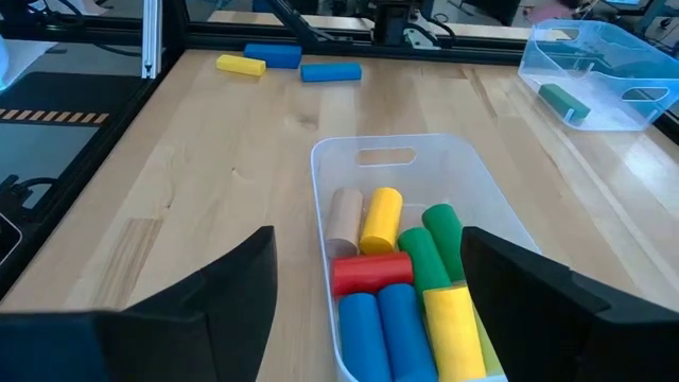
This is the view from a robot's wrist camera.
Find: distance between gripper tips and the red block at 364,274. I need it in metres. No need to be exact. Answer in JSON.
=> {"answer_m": 0.16}
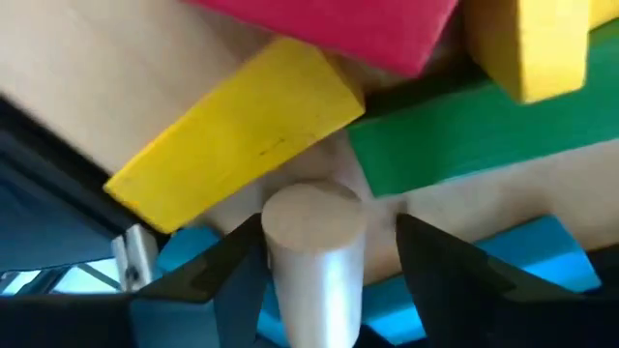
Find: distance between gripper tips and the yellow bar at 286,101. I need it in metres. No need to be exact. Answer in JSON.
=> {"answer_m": 0.05}
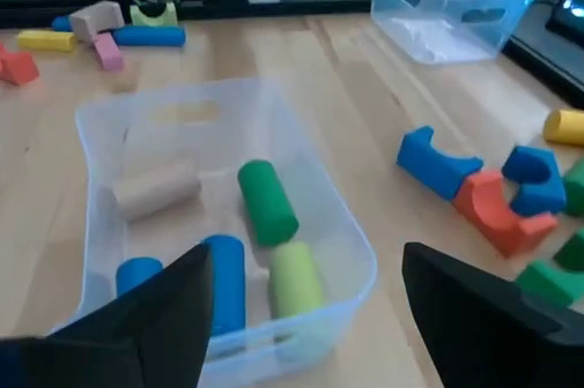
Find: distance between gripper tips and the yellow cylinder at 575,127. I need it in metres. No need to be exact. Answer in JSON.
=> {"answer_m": 0.37}
